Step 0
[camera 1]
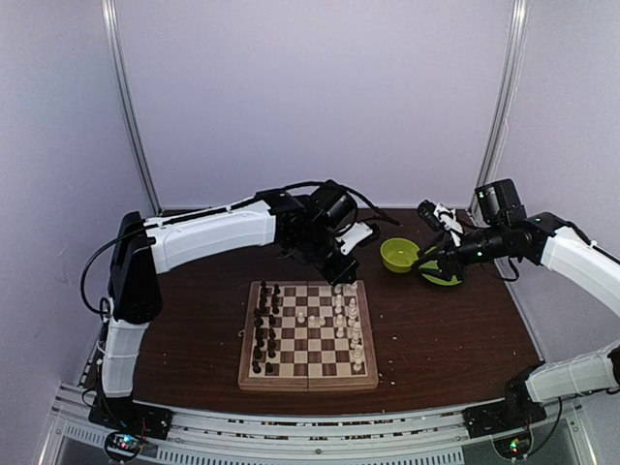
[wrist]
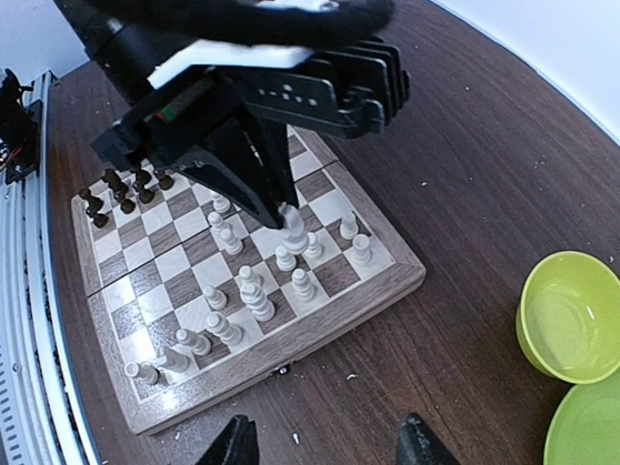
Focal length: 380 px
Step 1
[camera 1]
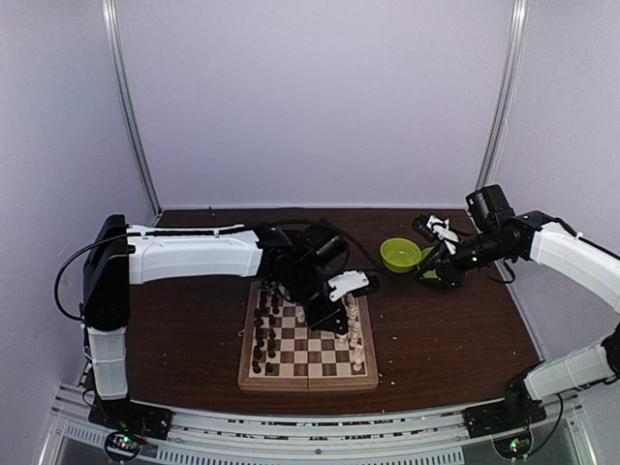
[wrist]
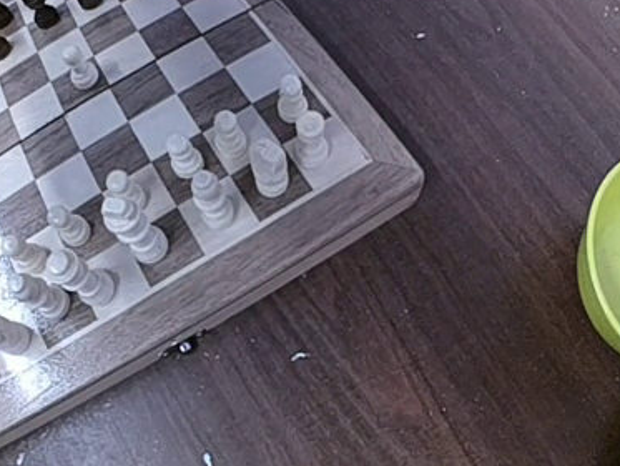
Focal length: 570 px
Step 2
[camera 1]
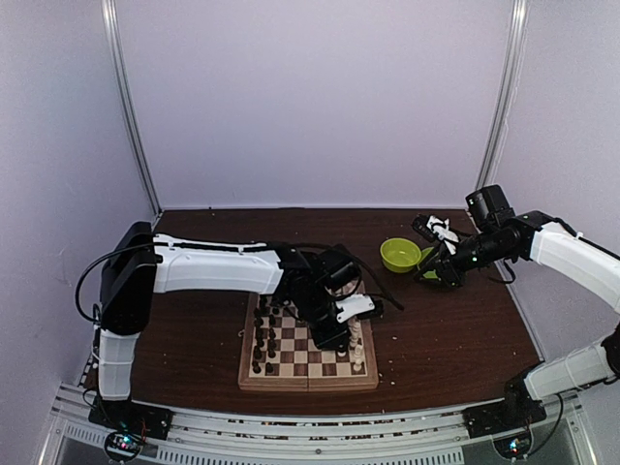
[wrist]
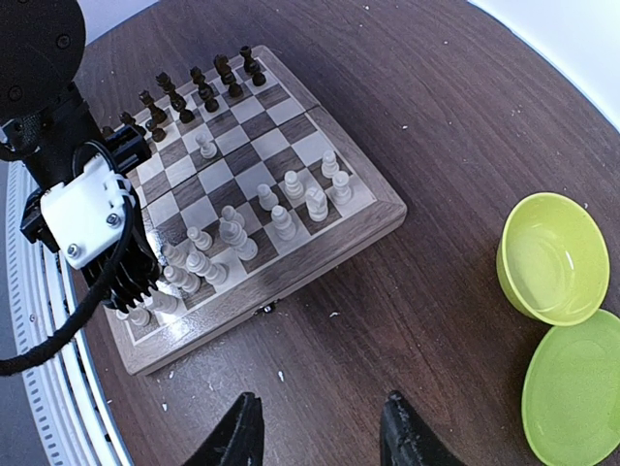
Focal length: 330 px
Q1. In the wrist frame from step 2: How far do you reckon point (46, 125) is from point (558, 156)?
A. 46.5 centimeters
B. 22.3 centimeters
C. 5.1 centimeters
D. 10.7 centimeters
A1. A. 46.5 centimeters

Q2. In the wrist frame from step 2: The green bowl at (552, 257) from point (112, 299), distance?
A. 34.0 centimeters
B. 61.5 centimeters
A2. A. 34.0 centimeters

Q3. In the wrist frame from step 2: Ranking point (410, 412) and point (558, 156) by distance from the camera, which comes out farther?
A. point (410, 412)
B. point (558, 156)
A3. B. point (558, 156)

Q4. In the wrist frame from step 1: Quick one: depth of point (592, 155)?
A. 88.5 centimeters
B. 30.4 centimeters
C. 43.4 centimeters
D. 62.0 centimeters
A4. B. 30.4 centimeters

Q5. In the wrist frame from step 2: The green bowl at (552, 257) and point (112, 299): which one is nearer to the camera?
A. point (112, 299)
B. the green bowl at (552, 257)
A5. A. point (112, 299)

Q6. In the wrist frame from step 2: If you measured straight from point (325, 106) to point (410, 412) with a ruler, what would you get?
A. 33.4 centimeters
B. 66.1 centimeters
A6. A. 33.4 centimeters

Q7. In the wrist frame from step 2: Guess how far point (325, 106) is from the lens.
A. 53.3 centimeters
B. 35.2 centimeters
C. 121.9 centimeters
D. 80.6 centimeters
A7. B. 35.2 centimeters

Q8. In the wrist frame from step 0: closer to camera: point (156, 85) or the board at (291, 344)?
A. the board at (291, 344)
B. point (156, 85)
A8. B. point (156, 85)

